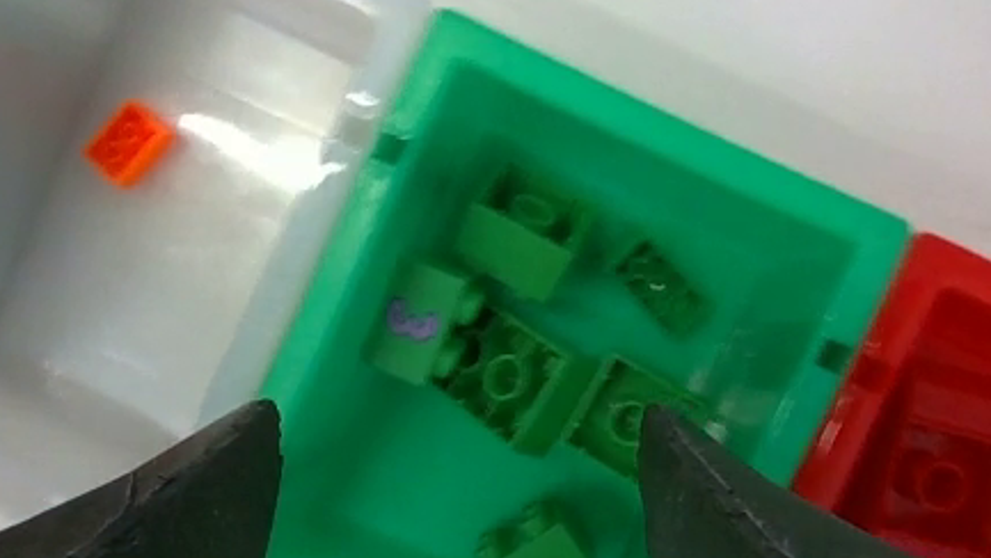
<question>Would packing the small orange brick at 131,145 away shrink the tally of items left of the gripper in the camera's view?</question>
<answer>Yes.</answer>
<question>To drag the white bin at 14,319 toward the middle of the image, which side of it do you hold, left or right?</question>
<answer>Right.</answer>
